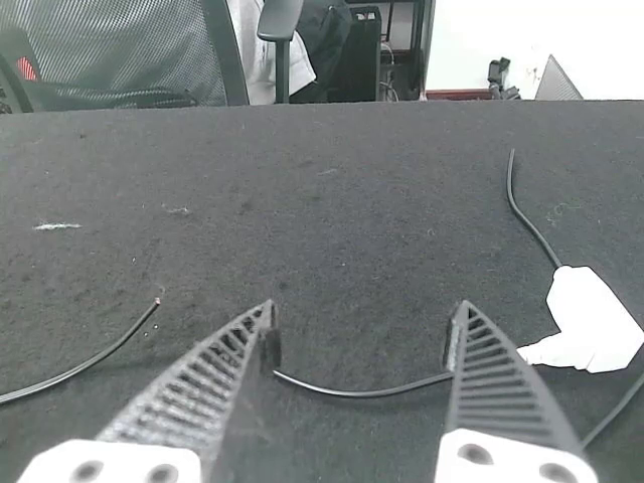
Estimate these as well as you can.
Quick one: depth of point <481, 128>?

0.355 meters.

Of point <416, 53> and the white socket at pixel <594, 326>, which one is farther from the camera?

Point <416, 53>.

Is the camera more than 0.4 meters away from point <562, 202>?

Nope.

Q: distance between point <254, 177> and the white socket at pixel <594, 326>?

0.236 meters.

